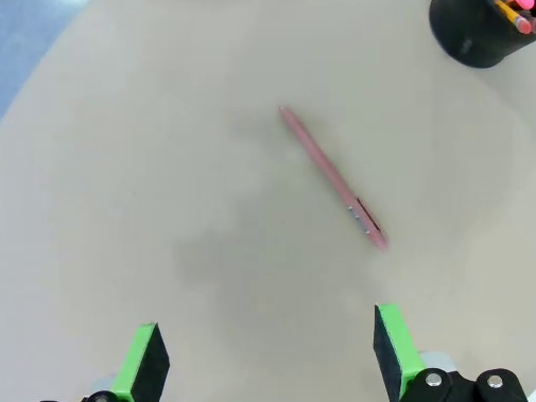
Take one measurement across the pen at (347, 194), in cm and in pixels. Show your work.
Physical span ≈ 14.0 cm
Endpoints: (283, 107), (385, 247)
Span in pixels = √((385 - 283)² + (247 - 107)²) = 173 px
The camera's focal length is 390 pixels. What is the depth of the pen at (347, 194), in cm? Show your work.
Depth = focal length × physical span / span in pixels = 390 × 14.0 / 173 = 31.6 cm
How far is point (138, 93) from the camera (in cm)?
31.3
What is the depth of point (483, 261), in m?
0.30
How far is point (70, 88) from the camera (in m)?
0.32
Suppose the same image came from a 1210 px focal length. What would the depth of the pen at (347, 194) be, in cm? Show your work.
Depth = focal length × physical span / span in pixels = 1210 × 14.0 / 173 = 97.9 cm
